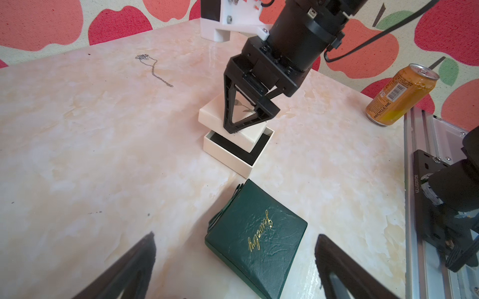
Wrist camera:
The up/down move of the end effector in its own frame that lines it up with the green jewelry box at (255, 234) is 71 mm down.
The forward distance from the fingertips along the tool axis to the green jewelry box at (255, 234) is 57 mm.
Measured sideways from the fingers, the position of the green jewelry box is 20 mm right.
